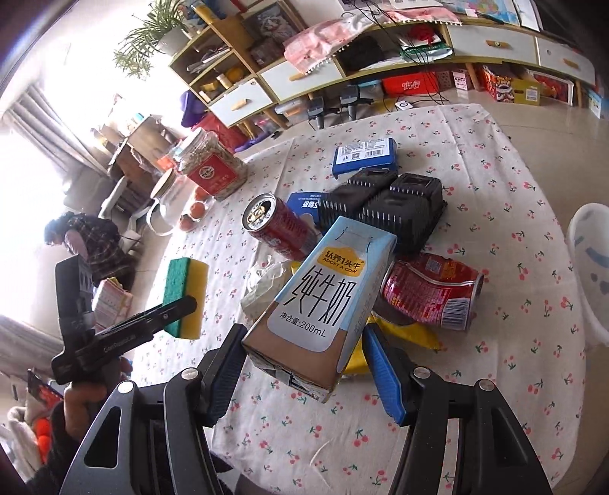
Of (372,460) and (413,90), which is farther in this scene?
(413,90)

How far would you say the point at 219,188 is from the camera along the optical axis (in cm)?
45.0

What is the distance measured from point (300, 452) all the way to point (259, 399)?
0.079 m

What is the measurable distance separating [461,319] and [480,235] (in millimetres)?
107

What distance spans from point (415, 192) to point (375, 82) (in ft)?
3.496

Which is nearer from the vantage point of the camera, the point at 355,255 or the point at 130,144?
the point at 355,255

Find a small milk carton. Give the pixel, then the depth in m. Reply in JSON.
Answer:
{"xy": [324, 301], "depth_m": 0.109}

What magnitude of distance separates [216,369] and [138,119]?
232.1 cm

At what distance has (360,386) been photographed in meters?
0.194

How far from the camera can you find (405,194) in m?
0.198

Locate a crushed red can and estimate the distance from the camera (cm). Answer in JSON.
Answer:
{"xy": [434, 293], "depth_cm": 16.8}

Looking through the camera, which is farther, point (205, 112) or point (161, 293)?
point (205, 112)

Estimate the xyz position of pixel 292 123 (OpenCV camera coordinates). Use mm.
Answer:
(-77, -839, 1178)

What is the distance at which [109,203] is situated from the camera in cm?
156.1

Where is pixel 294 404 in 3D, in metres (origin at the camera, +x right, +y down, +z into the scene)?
(-0.012, 0.141, 0.214)

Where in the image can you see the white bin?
[590, 267]

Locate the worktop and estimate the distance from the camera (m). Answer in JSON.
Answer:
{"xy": [495, 190], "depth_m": 0.197}

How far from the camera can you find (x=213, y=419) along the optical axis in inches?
2.48

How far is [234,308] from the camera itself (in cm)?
31.2

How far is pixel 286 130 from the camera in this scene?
120.3 centimetres

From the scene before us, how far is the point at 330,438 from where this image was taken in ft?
0.592
